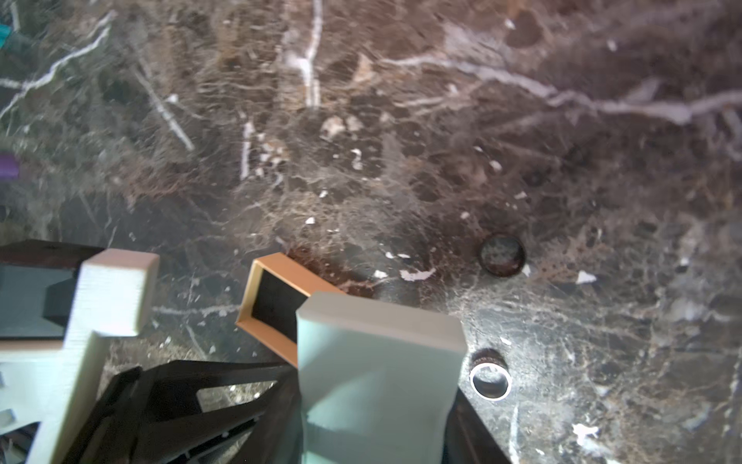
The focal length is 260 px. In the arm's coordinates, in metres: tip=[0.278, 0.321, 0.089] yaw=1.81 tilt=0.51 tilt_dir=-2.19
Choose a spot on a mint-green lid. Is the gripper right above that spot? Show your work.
Mint-green lid: at (377, 341)
Spot straight below the gripper: (368, 387)
Gap right in the picture ≈ 0.008 m
Gap up in the picture ≈ 0.024 m
Picture right, in the arm's axes = (cos(yaw), sin(yaw)) = (cos(1.81), sin(1.81)) = (-0.237, 0.972)
Picture up, in the arm's axes = (-sin(yaw), cos(yaw)) = (-0.972, -0.237)
Move = gap right × picture right + gap up × picture up = 0.008 × (-0.237, 0.972) + 0.024 × (-0.972, -0.237) = (-0.025, 0.002) m
Target = tip + move = (0.278, 0.321) + (-0.025, 0.002) = (0.253, 0.323) m
Distance to move = √((-0.025)² + 0.002²) = 0.025 m
Lined up (within 0.02 m)? 0.025 ≥ 0.02, so no
